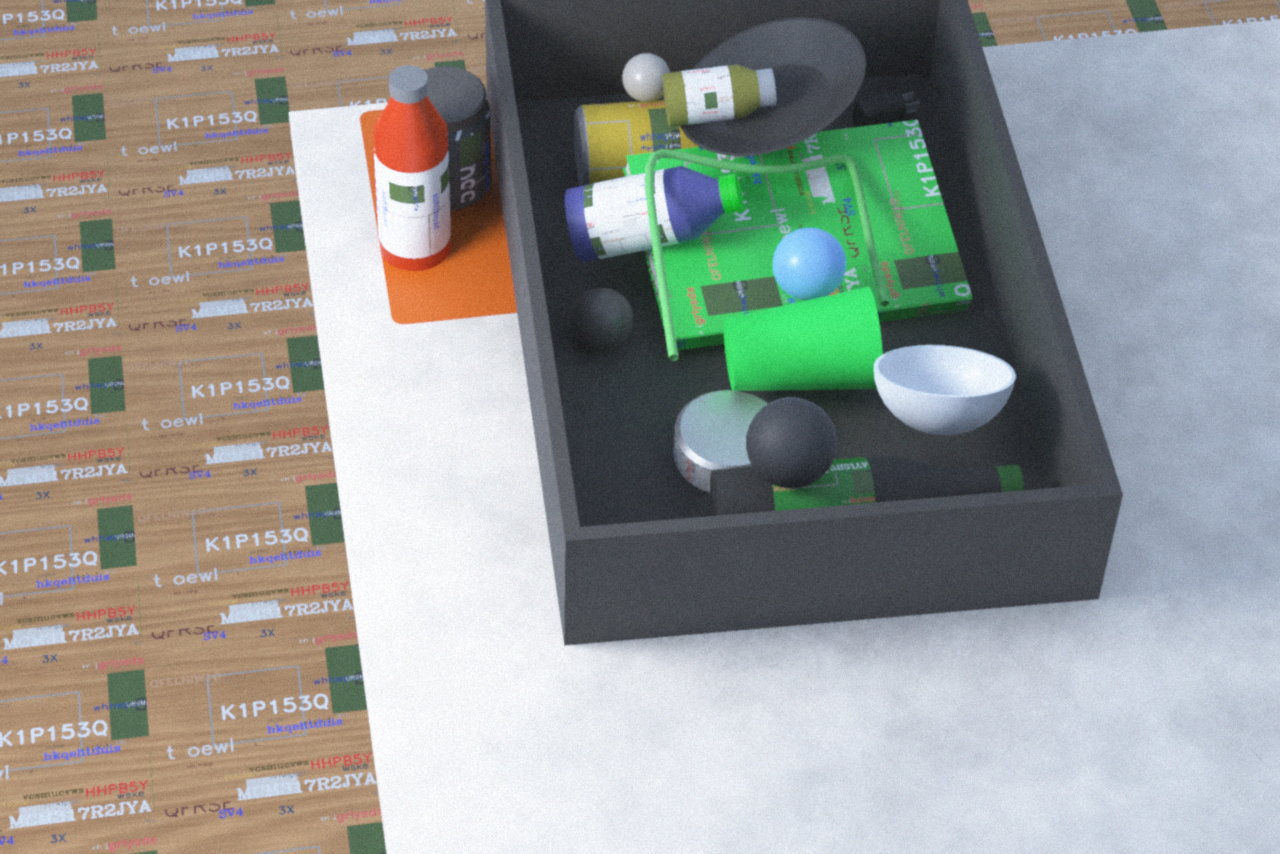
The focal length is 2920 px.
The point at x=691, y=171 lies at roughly 2.30 m from the camera.
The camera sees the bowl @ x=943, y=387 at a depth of 2.24 m.
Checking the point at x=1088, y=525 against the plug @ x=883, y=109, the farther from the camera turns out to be the plug @ x=883, y=109.
